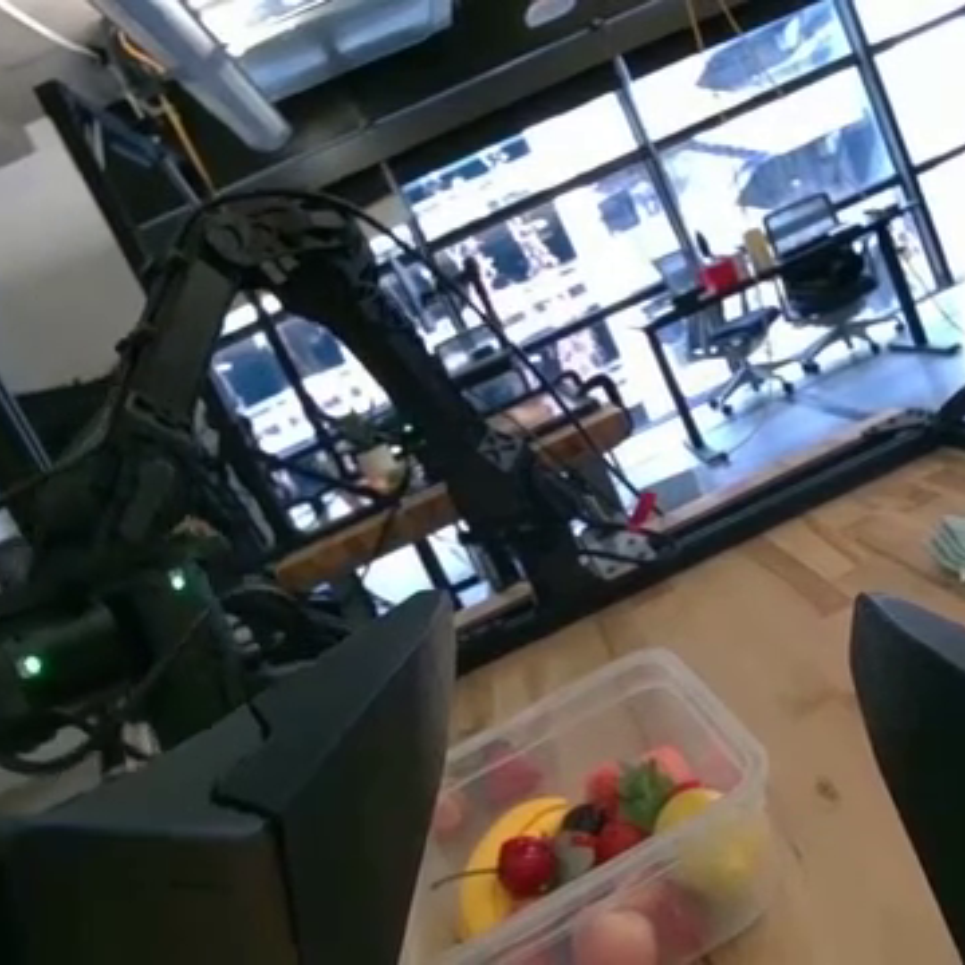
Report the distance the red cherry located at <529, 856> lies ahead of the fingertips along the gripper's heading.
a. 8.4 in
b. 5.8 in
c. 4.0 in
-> a
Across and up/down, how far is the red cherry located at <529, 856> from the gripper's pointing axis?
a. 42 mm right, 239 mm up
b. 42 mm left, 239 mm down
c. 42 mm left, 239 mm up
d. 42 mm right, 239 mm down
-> b
